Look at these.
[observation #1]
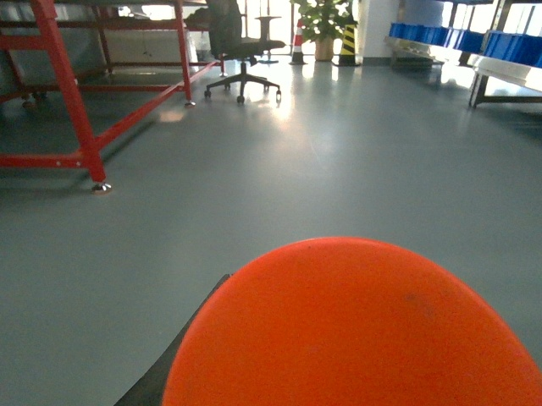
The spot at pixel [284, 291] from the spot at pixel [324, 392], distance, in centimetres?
~2.9 centimeters.
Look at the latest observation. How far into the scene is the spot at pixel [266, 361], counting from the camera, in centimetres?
~8.8 centimeters.
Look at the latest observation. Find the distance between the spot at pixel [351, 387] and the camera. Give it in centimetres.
~8.6 centimeters.
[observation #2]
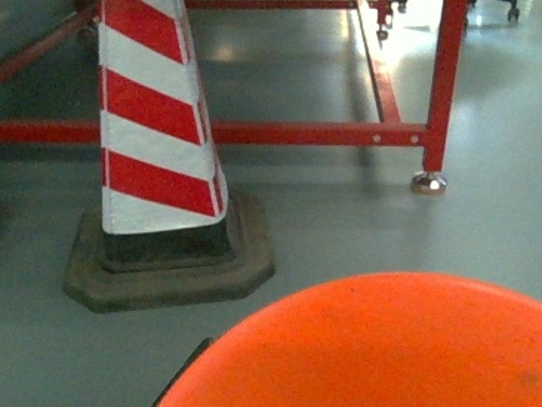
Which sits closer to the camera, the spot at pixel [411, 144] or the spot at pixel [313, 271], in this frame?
The spot at pixel [313, 271].
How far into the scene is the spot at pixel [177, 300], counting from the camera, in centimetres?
~102.2 centimeters.
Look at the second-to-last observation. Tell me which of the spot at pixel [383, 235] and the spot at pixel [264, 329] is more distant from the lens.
The spot at pixel [383, 235].
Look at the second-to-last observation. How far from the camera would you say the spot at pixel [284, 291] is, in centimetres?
~10.2 centimeters.
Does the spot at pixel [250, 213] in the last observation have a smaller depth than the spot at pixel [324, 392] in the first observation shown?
No.
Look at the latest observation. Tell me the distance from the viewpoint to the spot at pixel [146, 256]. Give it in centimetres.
~106.1 centimeters.
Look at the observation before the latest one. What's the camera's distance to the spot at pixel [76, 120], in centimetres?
~126.9 centimeters.
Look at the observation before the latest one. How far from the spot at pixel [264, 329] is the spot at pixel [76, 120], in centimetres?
~144.1 centimeters.
